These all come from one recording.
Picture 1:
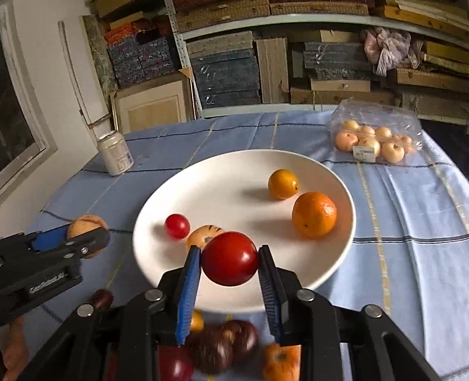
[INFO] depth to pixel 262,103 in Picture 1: 1.298 m.
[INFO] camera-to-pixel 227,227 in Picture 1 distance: 0.277 m.
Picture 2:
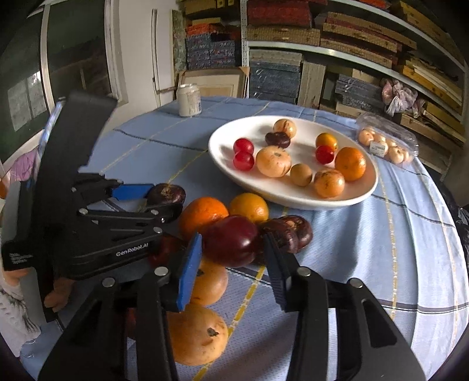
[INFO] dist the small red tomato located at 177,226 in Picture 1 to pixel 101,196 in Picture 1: 0.256 m.
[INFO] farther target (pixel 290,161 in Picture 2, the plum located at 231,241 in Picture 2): Pixel 290,161 in Picture 2.
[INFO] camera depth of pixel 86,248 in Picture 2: 0.072 m.
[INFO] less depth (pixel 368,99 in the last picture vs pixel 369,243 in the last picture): Pixel 369,243 in the last picture.
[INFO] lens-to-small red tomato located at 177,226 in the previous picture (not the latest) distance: 0.256 m.
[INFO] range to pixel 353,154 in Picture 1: 0.367 m.
